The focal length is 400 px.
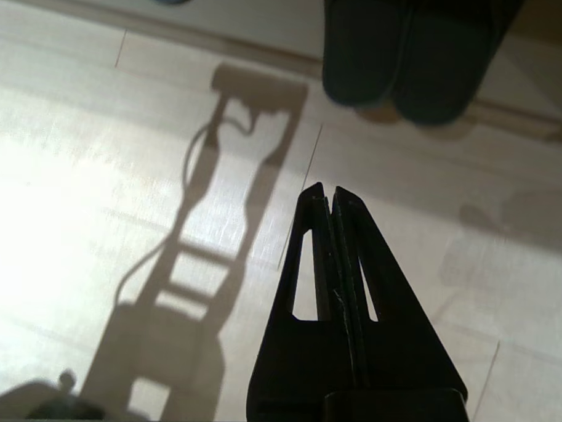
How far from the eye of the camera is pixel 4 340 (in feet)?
1.924

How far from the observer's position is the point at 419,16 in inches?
15.54

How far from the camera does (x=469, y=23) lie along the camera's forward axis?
38.4 centimetres

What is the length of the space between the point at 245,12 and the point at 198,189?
0.734ft

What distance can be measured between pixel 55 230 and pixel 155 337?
0.211 m

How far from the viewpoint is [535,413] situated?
0.441 m

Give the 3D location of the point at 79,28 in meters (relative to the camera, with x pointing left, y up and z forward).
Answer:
(0.285, 0.259, 0.571)

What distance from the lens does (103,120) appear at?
0.562 m

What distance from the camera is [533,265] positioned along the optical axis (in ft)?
1.460

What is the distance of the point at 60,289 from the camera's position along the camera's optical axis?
571 millimetres

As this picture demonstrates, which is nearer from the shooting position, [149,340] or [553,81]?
[553,81]

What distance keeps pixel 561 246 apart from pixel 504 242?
2.46 inches

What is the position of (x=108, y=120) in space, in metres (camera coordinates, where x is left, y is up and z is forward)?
(0.239, 0.126, 0.561)

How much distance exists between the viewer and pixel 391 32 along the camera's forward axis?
0.397 meters

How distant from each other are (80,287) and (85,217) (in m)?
0.098

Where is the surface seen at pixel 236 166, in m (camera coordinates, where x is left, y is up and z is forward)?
(0.058, 0.058, 0.522)

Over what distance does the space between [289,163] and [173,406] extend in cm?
35.6

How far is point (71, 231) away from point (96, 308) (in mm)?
114

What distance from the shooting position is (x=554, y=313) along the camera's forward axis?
0.439 m
